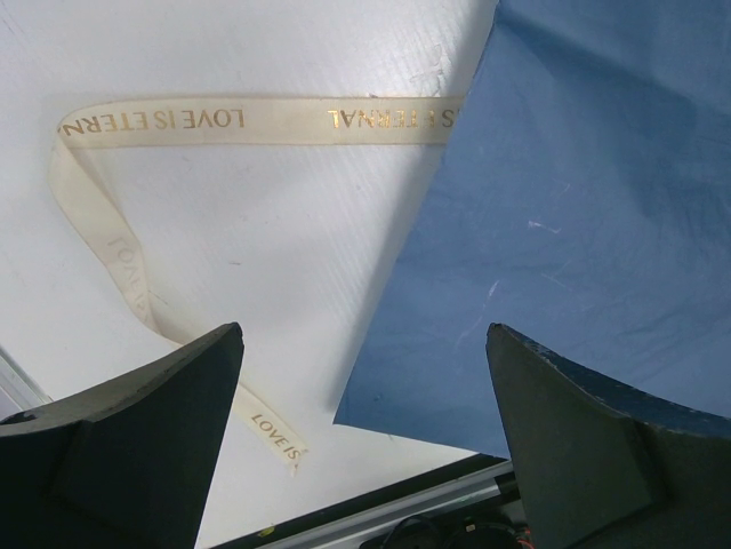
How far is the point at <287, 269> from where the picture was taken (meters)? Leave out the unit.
0.279
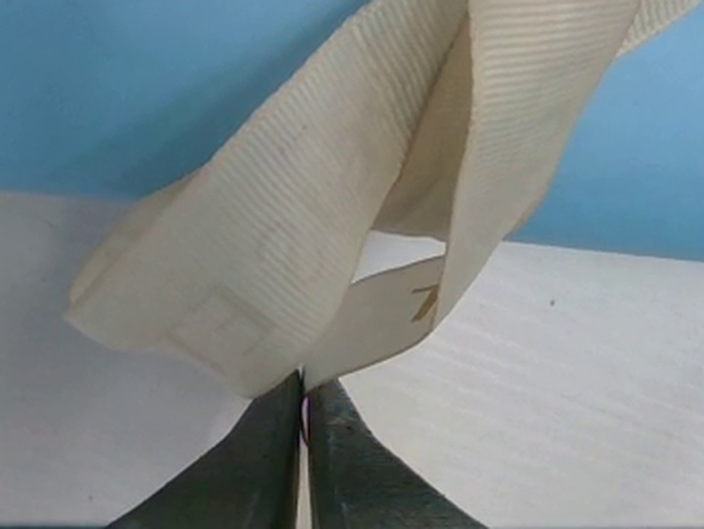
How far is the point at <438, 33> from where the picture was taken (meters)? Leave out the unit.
0.101
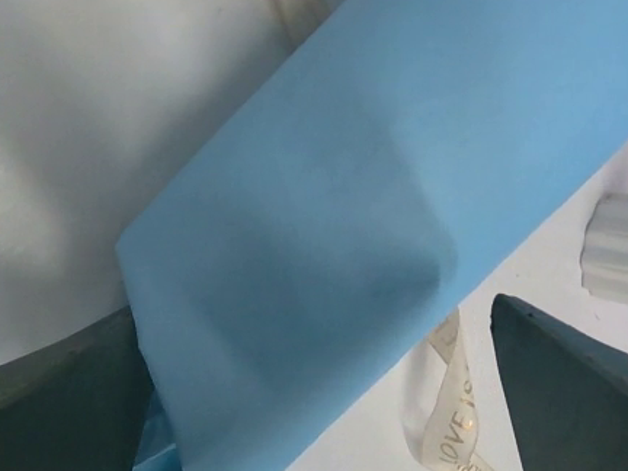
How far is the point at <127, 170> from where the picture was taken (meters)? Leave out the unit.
0.161
